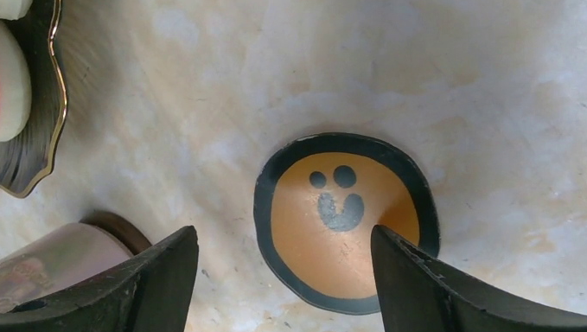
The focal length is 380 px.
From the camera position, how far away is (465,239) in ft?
0.449

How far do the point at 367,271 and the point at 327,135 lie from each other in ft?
0.207

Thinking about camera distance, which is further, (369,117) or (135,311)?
(369,117)

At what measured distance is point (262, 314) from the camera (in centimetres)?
20.6

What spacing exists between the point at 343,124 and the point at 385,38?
3.4 centimetres

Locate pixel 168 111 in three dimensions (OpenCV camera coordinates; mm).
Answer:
(-62, -27, 185)

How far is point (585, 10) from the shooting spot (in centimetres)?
10.0

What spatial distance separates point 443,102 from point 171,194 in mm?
148

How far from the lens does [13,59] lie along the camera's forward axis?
0.632ft

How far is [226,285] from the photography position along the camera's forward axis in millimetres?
212

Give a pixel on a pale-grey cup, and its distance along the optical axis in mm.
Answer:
(32, 266), 199 mm

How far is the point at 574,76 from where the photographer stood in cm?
10.6

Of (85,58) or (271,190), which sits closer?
(271,190)

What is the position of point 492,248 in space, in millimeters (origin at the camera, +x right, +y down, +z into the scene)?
(72, 30, 133)

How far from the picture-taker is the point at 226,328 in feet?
0.747

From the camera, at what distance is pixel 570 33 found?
10.3cm

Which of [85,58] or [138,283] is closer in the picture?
[138,283]

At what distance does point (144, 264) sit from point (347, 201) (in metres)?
0.085
